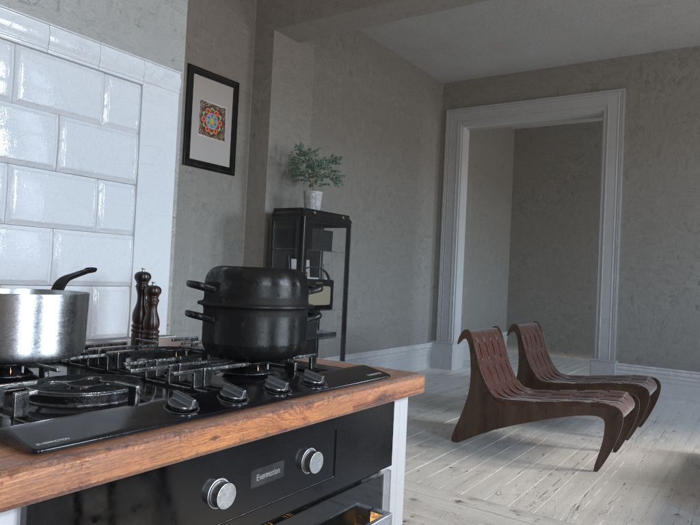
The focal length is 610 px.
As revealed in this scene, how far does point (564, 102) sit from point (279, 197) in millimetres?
3405

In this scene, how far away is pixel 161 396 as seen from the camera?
805mm

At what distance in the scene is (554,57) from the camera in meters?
6.10

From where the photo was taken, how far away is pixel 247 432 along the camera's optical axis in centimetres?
73

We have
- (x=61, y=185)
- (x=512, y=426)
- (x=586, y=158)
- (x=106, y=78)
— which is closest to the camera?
(x=61, y=185)

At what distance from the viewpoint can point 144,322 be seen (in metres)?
1.27

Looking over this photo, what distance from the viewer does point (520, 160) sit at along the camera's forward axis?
8963mm

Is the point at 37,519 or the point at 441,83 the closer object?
the point at 37,519

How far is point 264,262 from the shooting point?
4.38 m

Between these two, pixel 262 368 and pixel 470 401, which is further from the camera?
pixel 470 401

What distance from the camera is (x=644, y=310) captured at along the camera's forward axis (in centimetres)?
578

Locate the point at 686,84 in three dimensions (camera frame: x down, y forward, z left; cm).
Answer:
(-167, 566, -290)

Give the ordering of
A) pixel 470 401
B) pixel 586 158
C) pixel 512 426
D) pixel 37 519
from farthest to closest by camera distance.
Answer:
pixel 586 158 → pixel 512 426 → pixel 470 401 → pixel 37 519

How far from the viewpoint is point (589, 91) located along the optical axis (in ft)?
20.2

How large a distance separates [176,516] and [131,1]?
1.25 meters

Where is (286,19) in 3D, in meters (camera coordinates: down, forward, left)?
(-1.74, 4.34, 0.64)

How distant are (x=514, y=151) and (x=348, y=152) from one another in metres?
4.22

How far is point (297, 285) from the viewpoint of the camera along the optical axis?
96 cm

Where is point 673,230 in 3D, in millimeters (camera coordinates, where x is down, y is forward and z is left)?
(-304, 5669, -2786)

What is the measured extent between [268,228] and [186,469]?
380 centimetres

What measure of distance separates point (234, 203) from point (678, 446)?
11.3 ft

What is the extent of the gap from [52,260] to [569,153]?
26.9ft

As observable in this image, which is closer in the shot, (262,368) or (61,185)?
(262,368)
